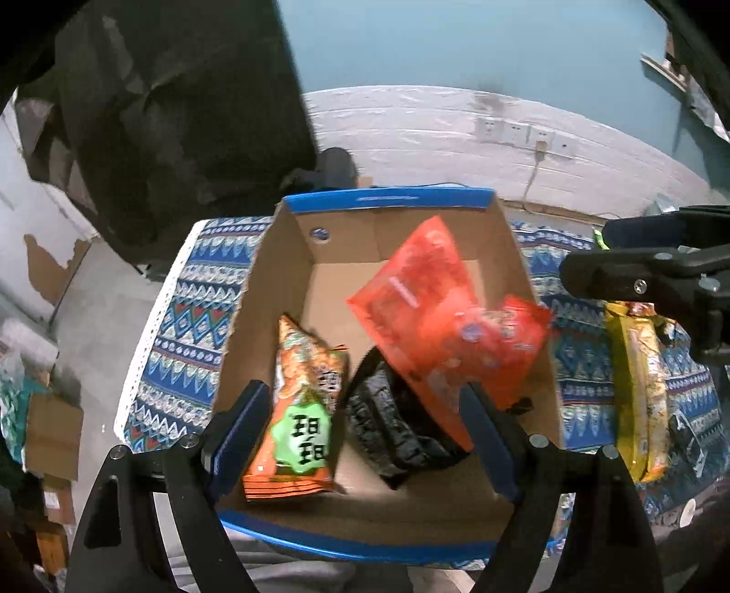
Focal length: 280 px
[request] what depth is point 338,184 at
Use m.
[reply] 0.737 meters, roughly.
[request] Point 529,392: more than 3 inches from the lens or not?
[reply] Yes.
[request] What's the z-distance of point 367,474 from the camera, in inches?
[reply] That's 9.0 inches.
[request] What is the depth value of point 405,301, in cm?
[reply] The depth is 19.4 centimeters.
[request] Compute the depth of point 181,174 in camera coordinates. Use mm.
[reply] I'd say 397 millimeters.
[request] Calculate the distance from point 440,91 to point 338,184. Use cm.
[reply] Close to 41.1 centimeters.
